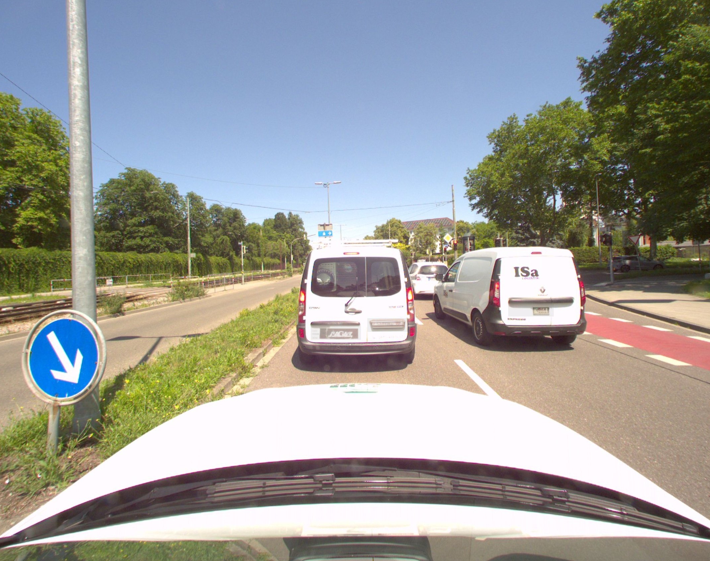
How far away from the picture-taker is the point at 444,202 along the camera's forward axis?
130ft

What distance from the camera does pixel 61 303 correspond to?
1543 cm

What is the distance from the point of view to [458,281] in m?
7.08

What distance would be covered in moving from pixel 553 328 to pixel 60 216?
3197 cm

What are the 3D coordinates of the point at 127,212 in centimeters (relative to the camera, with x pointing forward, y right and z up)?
(4160, -3006, 885)

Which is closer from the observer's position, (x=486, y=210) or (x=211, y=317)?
(x=211, y=317)

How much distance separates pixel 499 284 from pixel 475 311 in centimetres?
85

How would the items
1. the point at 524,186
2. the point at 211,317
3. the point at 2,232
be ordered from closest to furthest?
the point at 211,317, the point at 2,232, the point at 524,186

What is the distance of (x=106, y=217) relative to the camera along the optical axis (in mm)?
43143

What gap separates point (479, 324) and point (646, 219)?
75.6 ft

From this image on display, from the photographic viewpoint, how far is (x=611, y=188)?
116 ft

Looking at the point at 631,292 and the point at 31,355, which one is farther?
the point at 631,292

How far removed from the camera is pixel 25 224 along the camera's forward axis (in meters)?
21.6

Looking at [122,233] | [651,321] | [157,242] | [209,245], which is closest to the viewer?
[651,321]

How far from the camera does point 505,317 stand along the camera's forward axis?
550 centimetres

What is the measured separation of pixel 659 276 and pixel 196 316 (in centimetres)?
2739

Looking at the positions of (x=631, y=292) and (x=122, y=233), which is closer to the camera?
(x=631, y=292)

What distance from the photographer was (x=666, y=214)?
1653cm

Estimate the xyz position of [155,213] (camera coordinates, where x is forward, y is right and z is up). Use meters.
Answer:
(39.06, -24.70, 8.24)

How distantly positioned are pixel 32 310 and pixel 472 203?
45.1 m

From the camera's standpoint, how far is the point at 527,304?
546 cm

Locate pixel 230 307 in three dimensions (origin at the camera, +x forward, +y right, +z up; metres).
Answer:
(11.98, -4.65, -0.98)

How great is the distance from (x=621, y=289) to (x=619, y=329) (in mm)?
9994
